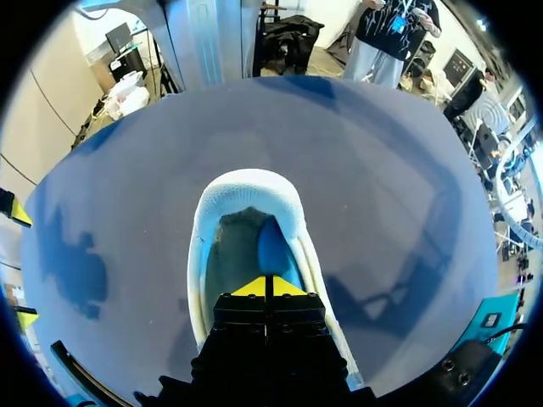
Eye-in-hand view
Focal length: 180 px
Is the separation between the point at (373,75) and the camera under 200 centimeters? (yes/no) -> Yes
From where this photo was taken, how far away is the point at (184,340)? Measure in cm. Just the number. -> 13.7
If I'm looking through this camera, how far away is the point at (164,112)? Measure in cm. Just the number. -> 23.8
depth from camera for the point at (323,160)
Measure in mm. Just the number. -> 218
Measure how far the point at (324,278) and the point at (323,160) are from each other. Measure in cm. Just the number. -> 14.3
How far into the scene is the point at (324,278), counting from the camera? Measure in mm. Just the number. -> 171
